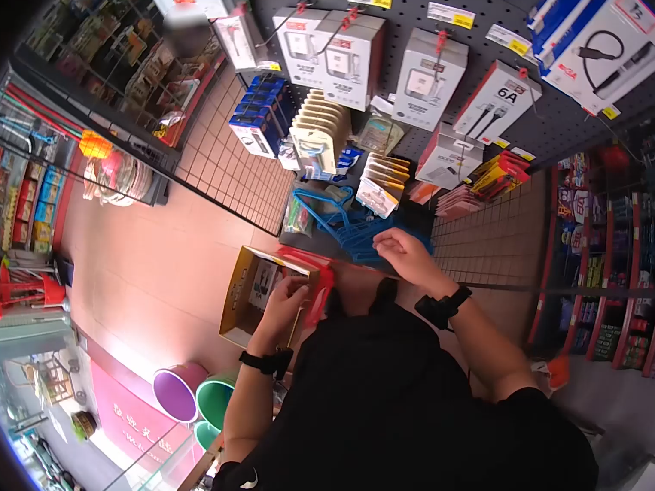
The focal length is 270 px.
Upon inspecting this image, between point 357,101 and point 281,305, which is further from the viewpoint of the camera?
point 281,305

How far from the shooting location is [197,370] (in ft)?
4.522

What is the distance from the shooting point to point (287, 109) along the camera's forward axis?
0.598 meters

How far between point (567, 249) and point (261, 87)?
5.578ft

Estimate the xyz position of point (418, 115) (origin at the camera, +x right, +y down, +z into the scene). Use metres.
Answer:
(0.149, -0.223, 0.391)

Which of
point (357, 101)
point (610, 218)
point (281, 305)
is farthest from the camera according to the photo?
point (610, 218)

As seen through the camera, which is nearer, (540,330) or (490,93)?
(490,93)

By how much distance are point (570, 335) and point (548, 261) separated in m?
0.514

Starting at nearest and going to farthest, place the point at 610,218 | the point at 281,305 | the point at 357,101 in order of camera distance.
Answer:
the point at 357,101 → the point at 281,305 → the point at 610,218

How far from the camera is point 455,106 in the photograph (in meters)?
0.429

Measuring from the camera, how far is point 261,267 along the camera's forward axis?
36.73 inches

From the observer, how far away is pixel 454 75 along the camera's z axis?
26.6 centimetres

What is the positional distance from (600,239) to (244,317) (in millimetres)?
1806

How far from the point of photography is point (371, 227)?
1209mm

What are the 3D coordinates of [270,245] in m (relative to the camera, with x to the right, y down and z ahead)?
(-0.317, 0.002, 1.438)

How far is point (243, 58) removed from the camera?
37.9cm

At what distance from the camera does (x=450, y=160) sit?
509mm

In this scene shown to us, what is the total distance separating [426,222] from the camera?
1.303 metres

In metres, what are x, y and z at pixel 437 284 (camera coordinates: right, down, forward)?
(0.177, 0.064, 0.400)

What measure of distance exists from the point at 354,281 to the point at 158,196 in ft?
4.742

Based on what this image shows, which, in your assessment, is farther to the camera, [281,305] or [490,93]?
[281,305]

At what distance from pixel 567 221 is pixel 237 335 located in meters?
1.825

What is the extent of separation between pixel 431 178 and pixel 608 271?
1214 millimetres
